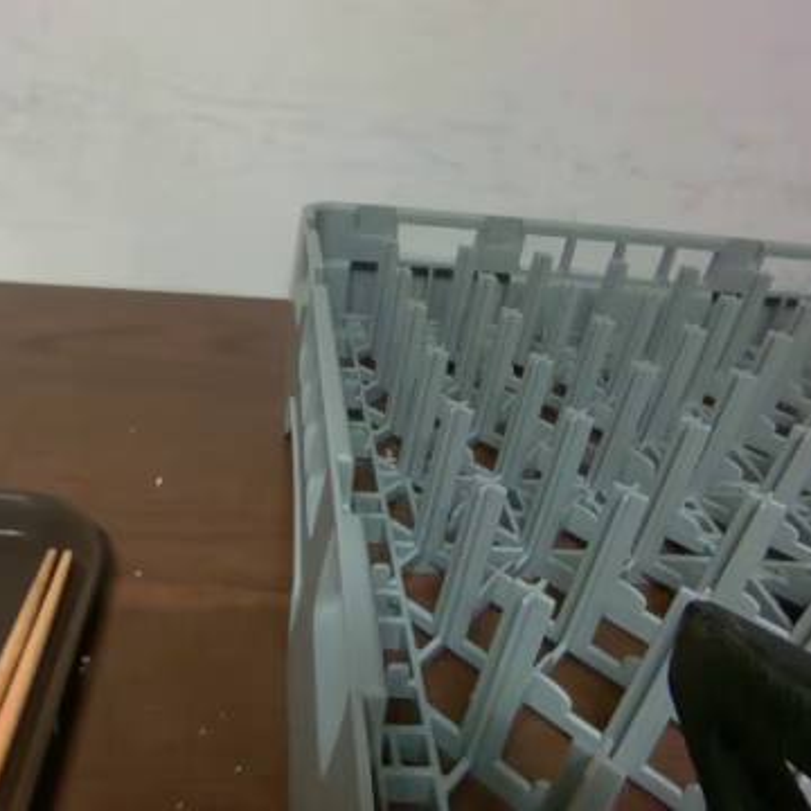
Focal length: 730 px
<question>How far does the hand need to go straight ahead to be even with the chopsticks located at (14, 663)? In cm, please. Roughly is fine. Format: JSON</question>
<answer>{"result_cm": 14}</answer>
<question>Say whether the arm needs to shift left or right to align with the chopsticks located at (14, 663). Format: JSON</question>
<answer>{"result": "left"}</answer>
